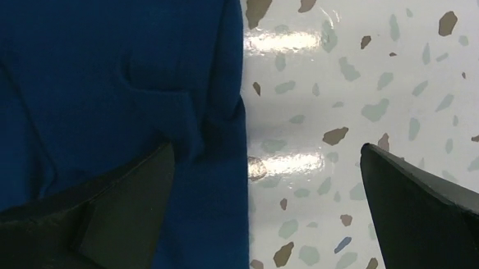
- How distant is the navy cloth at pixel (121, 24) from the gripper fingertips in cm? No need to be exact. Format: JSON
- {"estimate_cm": 11}
